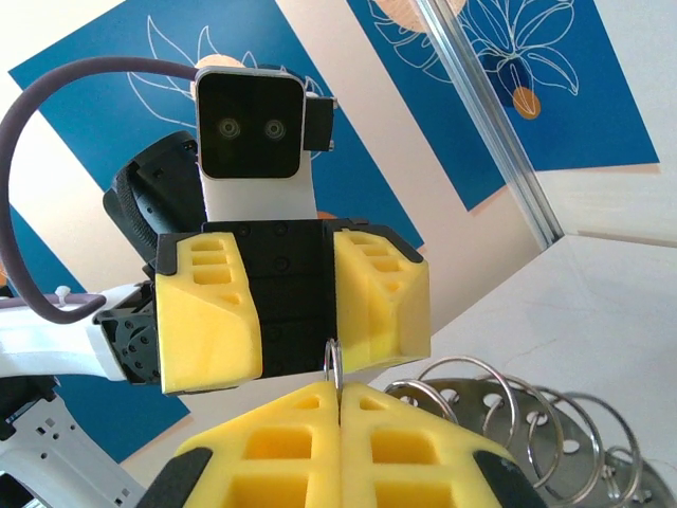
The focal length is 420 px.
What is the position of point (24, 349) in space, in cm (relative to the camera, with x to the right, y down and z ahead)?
(-23.9, 7.4, 31.6)

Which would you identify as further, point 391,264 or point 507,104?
point 507,104

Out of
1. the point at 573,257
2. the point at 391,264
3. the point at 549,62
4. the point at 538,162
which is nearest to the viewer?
the point at 391,264

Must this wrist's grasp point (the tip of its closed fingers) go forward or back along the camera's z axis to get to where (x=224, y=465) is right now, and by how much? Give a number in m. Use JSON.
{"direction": "back", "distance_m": 0.034}

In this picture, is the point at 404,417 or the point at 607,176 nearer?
the point at 404,417

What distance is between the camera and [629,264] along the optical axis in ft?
2.027

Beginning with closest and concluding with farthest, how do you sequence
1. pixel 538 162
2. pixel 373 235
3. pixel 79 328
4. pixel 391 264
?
pixel 391 264 < pixel 373 235 < pixel 79 328 < pixel 538 162

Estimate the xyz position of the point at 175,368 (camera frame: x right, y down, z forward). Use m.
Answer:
(-0.042, 0.030, 0.109)

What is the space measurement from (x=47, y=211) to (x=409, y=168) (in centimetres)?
62.0

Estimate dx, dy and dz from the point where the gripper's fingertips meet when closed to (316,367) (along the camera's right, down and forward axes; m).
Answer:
(-0.010, 0.017, 0.091)

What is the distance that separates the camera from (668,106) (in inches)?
19.70

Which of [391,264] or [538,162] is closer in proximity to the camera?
[391,264]

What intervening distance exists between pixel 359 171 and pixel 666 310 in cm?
49.6

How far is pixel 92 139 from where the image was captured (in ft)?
2.164

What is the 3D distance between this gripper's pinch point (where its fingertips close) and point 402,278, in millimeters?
48

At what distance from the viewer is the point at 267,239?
176mm

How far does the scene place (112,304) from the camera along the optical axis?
0.299 metres

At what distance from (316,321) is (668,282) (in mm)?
573

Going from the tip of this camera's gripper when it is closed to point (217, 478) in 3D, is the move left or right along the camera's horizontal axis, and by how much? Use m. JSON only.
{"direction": "left", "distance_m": 0.018}

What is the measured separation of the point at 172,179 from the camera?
0.236m

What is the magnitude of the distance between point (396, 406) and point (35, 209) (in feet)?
2.510

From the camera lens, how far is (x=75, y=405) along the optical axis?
2.334 ft

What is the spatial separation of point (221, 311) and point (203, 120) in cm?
9.4

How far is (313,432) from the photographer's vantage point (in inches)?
2.75

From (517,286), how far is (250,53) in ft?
2.014

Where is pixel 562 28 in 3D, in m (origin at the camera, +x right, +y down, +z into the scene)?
(0.307, -0.307, 0.559)

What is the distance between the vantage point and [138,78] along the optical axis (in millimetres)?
662
